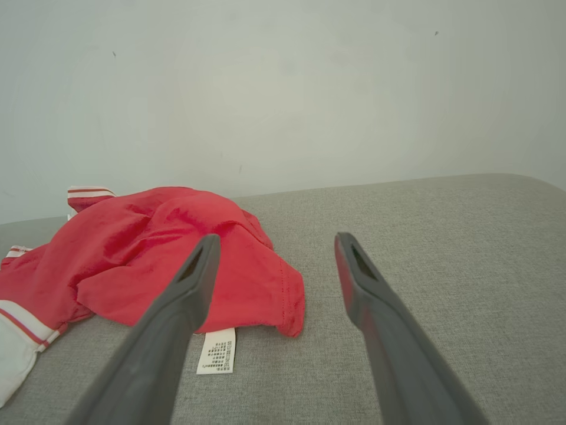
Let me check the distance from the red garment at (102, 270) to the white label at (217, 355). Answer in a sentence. The real-world distance between the red garment at (102, 270) and the white label at (217, 355) is approximately 16.3 centimeters.
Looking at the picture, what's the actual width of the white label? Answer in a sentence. A grasp on the white label requires a jaw opening of about 2.5 centimeters.
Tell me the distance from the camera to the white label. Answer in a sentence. The white label has a depth from the camera of 20.9 centimeters.
